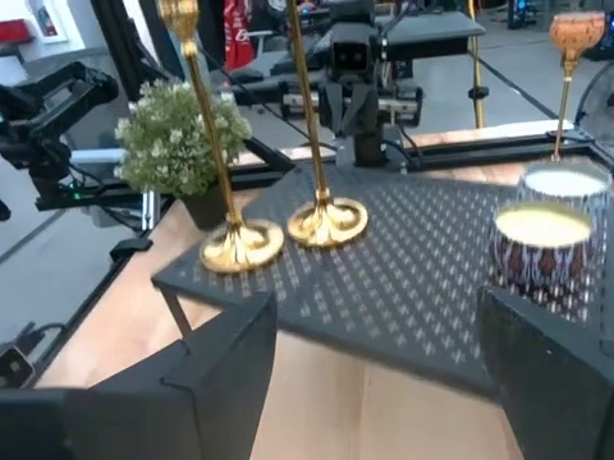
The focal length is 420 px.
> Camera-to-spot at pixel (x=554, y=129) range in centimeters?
around 76.1 cm
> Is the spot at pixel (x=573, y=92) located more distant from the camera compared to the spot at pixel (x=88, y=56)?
yes
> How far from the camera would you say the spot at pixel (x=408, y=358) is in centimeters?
around 21.8 cm
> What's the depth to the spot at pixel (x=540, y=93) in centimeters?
around 355.2 cm
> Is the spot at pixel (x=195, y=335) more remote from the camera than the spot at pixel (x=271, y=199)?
no
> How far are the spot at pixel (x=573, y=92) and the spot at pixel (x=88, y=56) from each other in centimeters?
around 361.6 cm
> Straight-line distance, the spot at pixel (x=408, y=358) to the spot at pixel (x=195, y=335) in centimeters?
around 17.1 cm
